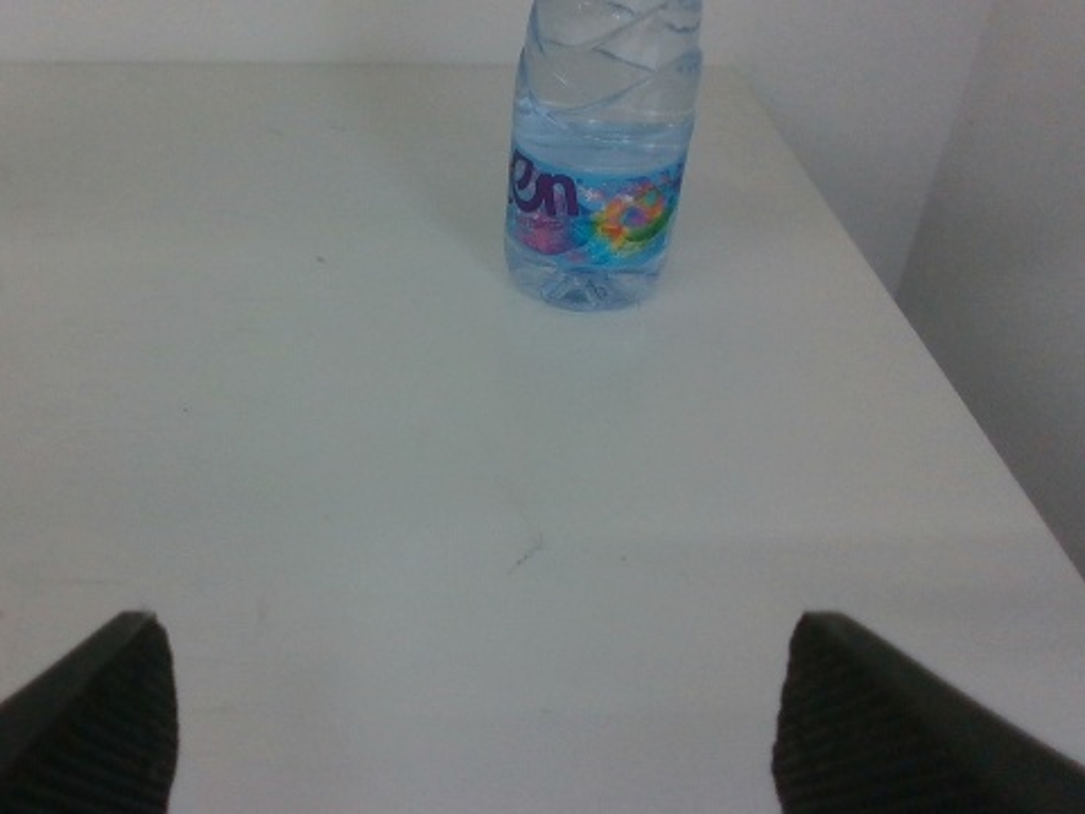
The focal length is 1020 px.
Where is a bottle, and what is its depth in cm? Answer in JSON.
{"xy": [606, 78], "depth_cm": 34.1}
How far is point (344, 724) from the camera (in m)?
0.256
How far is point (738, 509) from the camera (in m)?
0.316
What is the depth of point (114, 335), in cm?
38.3
